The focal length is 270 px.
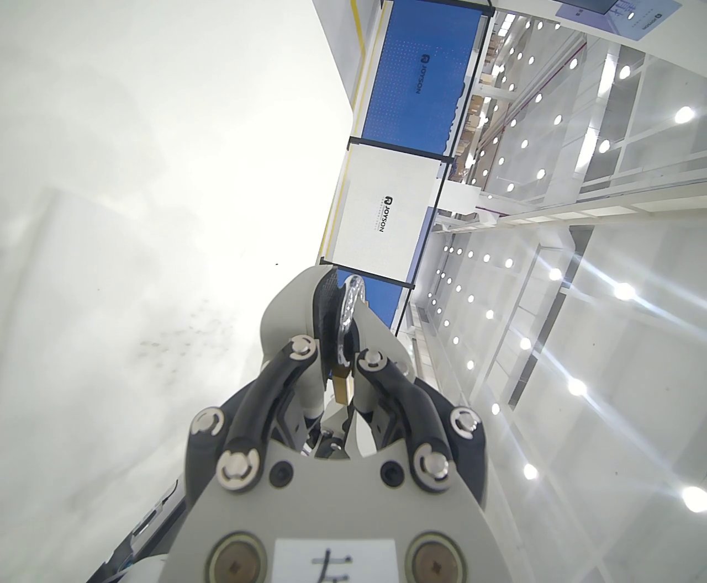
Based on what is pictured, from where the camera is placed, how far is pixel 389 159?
294.4cm

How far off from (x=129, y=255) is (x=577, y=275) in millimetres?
7372

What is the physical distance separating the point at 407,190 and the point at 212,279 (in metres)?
3.084

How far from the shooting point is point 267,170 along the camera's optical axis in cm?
30.9

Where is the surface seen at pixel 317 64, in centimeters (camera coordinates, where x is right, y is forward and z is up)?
(-3.5, 33.8, 30.4)

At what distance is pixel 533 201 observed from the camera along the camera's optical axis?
6.642 metres

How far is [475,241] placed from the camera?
8.773 meters

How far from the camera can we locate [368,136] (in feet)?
9.591

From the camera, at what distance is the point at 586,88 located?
5.252 meters

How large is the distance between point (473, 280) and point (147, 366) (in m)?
9.387

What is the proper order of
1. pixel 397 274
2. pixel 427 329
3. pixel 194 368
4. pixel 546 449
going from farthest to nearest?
pixel 427 329 → pixel 546 449 → pixel 397 274 → pixel 194 368

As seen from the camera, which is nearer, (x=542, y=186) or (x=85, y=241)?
(x=85, y=241)

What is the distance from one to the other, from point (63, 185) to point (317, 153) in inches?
14.62

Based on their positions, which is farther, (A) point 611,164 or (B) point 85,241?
(A) point 611,164

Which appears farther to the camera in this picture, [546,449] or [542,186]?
[542,186]

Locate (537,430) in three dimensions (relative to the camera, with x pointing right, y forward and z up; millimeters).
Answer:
(4319, 5640, -3086)

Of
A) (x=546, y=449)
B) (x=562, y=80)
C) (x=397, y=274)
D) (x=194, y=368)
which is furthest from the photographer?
(x=562, y=80)

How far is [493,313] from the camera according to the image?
7.552 metres

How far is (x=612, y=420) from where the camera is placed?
4.282 m

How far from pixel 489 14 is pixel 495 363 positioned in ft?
23.787

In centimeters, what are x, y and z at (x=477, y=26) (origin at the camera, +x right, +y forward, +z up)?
(131.0, 237.7, 262.3)

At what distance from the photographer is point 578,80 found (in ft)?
18.254

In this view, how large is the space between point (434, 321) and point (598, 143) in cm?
642.3
